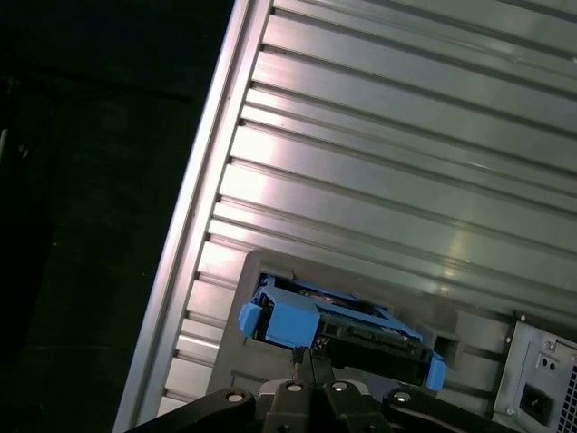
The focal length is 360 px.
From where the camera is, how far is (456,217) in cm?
36.0

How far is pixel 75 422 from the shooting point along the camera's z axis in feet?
3.725

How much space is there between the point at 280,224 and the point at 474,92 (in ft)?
0.784

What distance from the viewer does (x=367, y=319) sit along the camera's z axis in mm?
238

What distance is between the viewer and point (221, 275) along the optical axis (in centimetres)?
35.5

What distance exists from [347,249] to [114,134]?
1.074 meters

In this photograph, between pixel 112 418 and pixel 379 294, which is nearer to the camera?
pixel 379 294

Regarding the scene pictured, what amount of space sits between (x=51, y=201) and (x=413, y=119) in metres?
1.205

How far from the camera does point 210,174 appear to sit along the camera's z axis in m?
0.358

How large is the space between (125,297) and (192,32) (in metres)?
0.902

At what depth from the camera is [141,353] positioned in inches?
13.75

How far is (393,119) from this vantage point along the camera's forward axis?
0.362 meters

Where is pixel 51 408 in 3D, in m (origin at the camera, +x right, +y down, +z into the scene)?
(-0.762, 0.615, 1.133)

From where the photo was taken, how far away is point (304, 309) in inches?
7.99

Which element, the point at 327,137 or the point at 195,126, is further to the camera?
the point at 195,126

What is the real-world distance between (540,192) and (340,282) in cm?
22.4

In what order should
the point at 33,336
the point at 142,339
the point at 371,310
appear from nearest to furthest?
the point at 371,310
the point at 142,339
the point at 33,336

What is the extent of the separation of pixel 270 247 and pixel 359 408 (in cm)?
26.2

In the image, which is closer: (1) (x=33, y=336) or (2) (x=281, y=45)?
(2) (x=281, y=45)

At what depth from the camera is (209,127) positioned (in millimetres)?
359

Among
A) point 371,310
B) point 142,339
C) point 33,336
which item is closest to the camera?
point 371,310

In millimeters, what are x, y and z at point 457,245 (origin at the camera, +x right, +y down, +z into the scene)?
(170, 29, 359)

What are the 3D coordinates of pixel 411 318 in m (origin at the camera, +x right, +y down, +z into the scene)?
(0.121, 0.100, 0.351)
